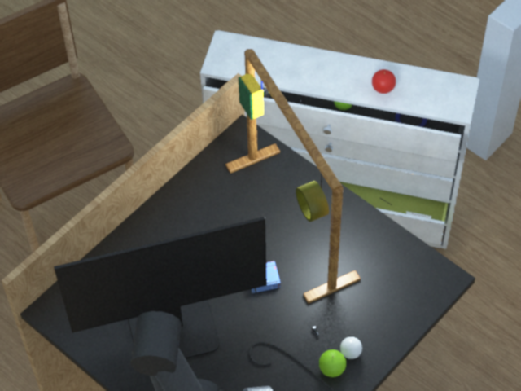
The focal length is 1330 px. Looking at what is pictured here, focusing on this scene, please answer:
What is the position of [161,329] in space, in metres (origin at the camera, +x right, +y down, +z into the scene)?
(-0.227, 0.307, 3.036)

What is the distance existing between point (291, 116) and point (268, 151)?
1.760 ft

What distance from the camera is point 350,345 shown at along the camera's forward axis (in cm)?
341.9

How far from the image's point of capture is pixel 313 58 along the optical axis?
13.789 ft

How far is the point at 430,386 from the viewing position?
4.359 metres

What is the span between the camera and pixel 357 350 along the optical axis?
11.229ft

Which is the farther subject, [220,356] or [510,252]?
[510,252]

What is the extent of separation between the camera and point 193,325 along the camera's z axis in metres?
3.511

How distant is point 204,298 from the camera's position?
11.159 ft

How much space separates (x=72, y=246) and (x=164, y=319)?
23.88 inches

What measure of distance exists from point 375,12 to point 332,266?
2.045 metres

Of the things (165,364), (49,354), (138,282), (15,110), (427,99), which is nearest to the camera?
(165,364)

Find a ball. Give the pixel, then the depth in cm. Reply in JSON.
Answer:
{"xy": [351, 348], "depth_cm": 341.8}

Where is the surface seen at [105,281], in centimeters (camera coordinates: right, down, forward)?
(-37.5, 20.8, 320.6)

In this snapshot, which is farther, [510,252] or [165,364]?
[510,252]

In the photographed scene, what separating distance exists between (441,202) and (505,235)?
0.945ft

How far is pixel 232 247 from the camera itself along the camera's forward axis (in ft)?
10.610

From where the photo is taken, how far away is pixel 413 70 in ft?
13.677
